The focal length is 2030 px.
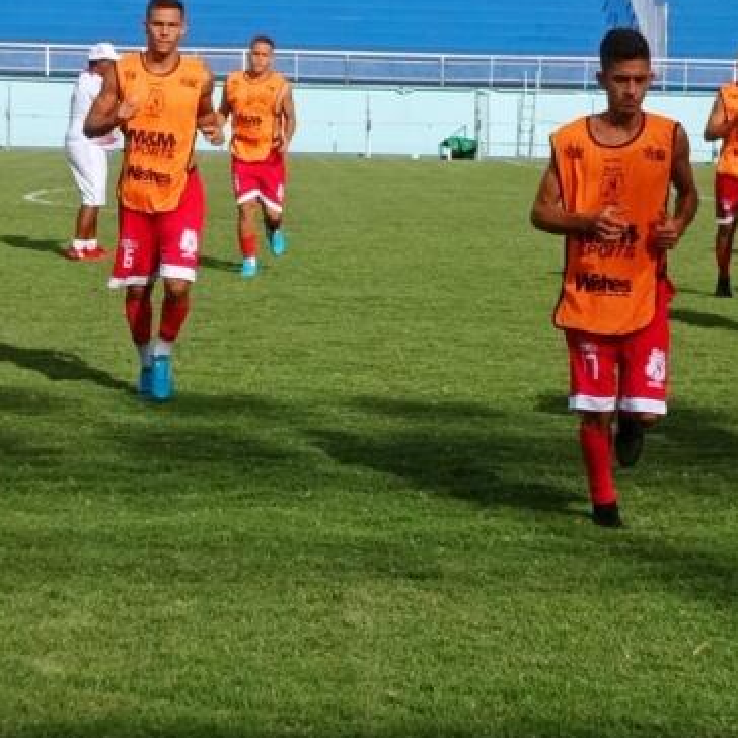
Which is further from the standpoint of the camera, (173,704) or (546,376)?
(546,376)

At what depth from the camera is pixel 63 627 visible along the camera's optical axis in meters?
6.13

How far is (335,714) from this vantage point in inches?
211

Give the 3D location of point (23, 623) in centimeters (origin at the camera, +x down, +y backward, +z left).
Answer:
(76, -616, 104)

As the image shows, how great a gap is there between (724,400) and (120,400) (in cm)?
330

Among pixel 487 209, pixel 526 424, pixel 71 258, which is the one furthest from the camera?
pixel 487 209

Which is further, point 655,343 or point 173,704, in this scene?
point 655,343

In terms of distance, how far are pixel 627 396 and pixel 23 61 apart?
4096cm

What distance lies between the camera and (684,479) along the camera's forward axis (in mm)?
8744

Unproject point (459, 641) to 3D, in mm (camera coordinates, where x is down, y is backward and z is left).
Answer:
(804, -6071, -267)

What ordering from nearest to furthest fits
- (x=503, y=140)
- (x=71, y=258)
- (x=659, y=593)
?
(x=659, y=593) → (x=71, y=258) → (x=503, y=140)

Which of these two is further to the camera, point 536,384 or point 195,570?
point 536,384

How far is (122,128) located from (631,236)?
383cm

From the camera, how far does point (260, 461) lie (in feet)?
29.3

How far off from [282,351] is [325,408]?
2.20 meters

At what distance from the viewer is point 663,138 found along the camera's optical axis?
25.0ft

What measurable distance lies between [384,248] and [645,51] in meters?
13.2

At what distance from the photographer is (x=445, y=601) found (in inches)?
257

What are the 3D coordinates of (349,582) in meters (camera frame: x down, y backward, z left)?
(0.70, -6.73, 0.06)

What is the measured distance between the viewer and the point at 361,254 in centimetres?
1984

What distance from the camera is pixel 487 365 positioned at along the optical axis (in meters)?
12.3

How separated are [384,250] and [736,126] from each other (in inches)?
200

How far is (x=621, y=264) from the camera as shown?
755cm
